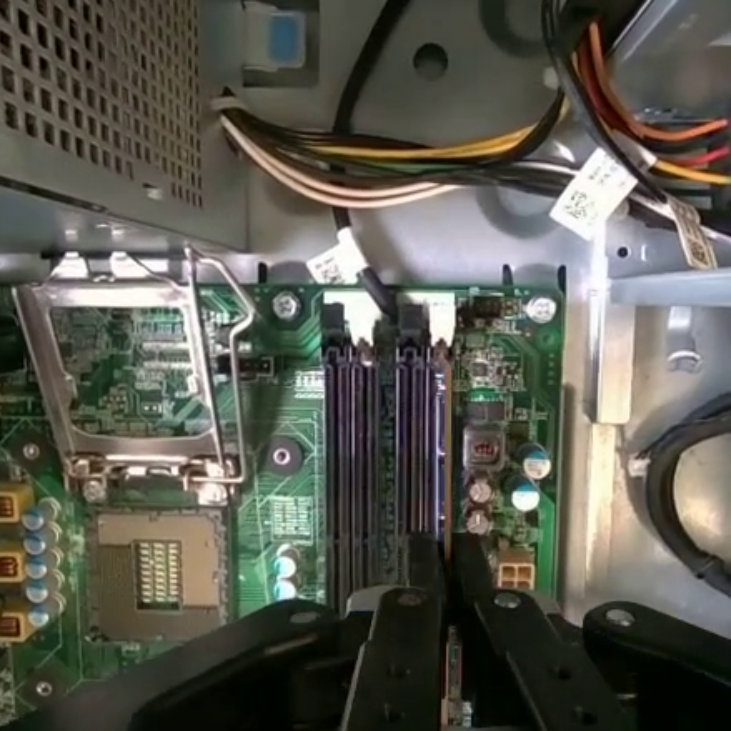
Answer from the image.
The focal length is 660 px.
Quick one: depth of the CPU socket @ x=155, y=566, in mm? 195 millimeters
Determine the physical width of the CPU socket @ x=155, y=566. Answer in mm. 40 millimeters
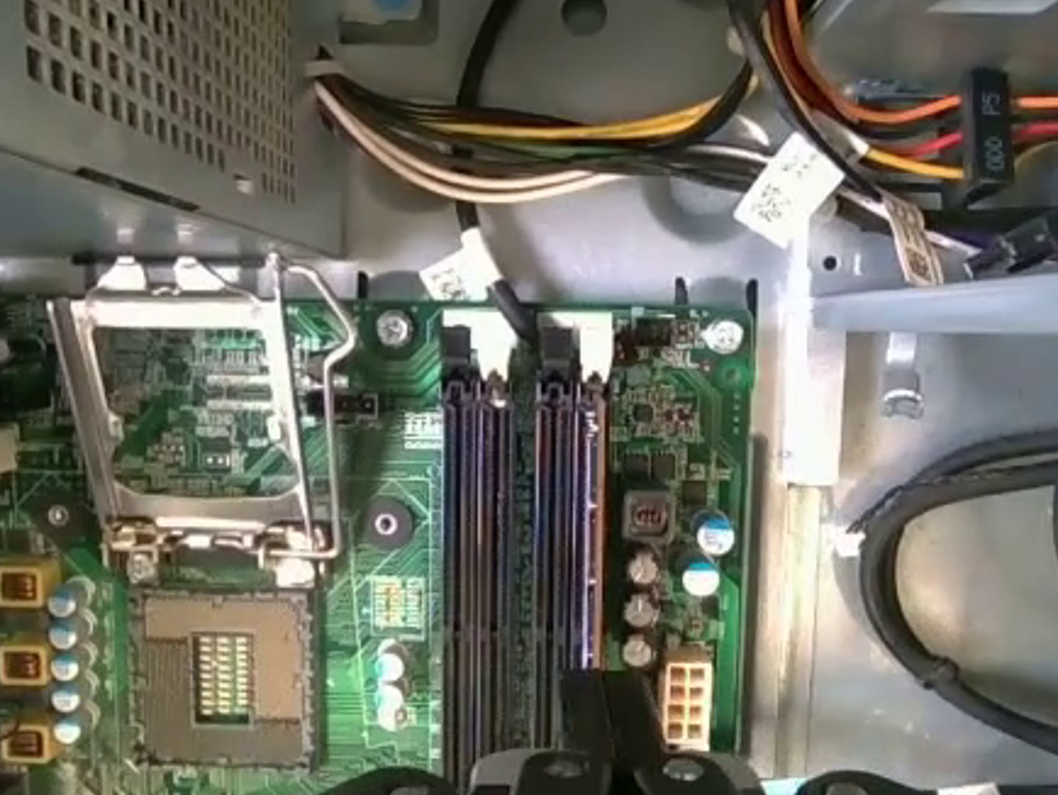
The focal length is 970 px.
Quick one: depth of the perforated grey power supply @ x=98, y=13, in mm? 99 millimeters
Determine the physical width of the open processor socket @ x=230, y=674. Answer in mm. 39 millimeters
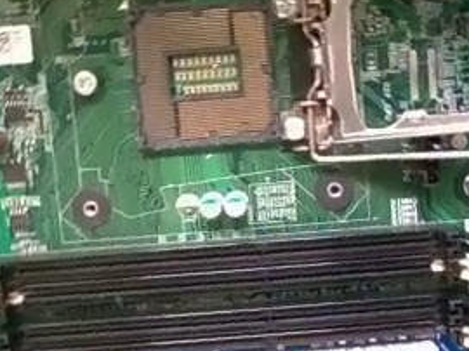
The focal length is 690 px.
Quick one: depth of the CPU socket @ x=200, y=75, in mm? 205 millimeters
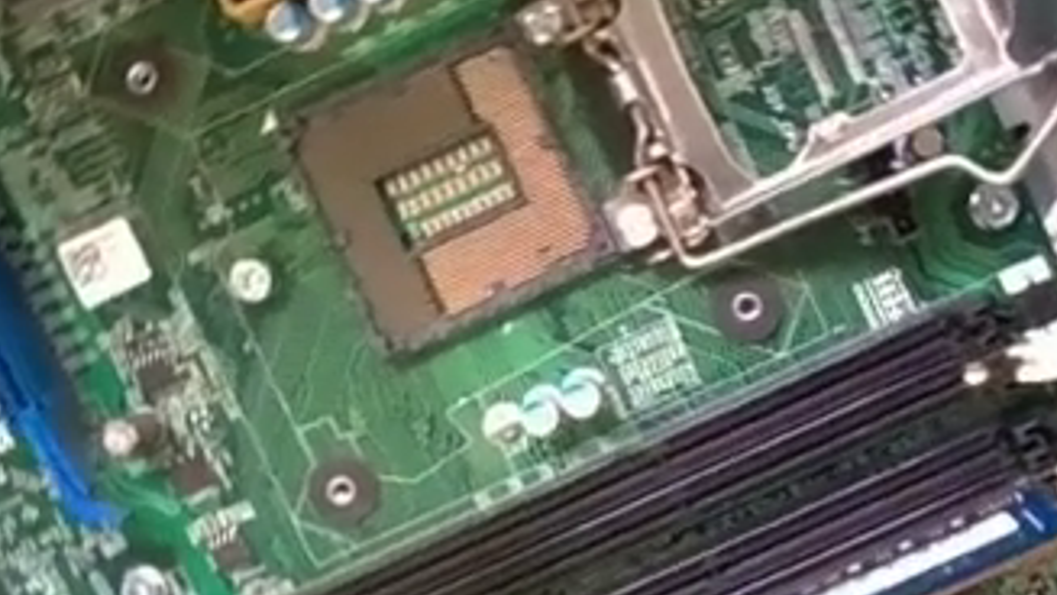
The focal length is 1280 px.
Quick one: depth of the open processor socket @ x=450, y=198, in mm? 208 millimeters
